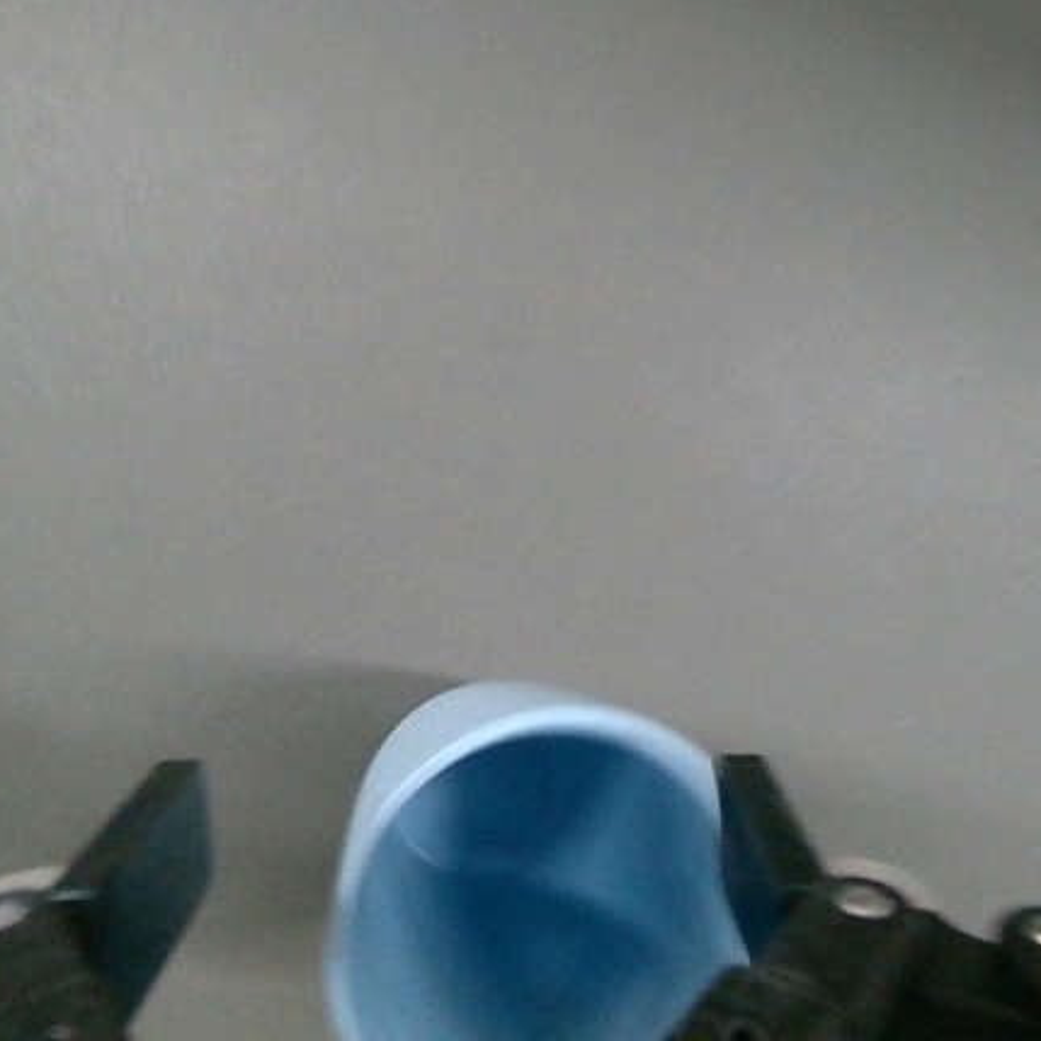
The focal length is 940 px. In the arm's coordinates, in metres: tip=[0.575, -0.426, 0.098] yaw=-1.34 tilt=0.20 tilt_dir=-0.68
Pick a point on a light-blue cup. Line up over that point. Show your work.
Light-blue cup: at (530, 884)
Going straight down, the gripper lands at: (443, 746)
Gap right in the picture ≈ 0.023 m
Gap up in the picture ≈ -0.045 m
Picture right, in the arm's axes = (cos(yaw), sin(yaw)) = (cos(-1.34), sin(-1.34)) = (0.229, -0.973)
Picture up, in the arm's axes = (-sin(yaw), cos(yaw)) = (0.973, 0.229)
Move = gap right × picture right + gap up × picture up = 0.023 × (0.229, -0.973) + (-0.045) × (0.973, 0.229) = (-0.039, -0.033) m
Target = tip + move = (0.575, -0.426) + (-0.039, -0.033) = (0.536, -0.459) m
Distance to move = √((-0.039)² + (-0.033)²) = 0.051 m
Already lined up (within 0.02 m)? 0.051 ≥ 0.02, so no
